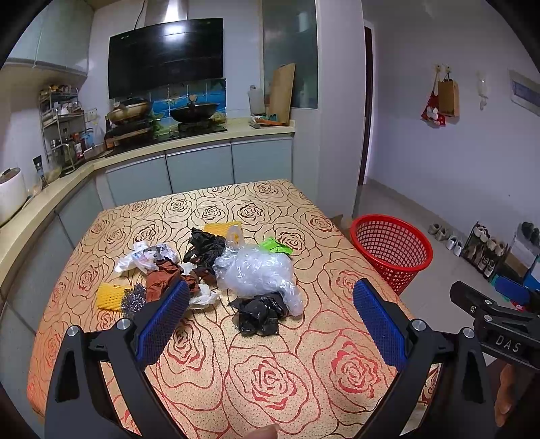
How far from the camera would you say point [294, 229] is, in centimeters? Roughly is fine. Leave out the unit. 44
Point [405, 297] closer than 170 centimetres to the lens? yes
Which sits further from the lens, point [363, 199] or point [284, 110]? point [363, 199]
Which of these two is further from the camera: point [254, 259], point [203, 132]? point [203, 132]
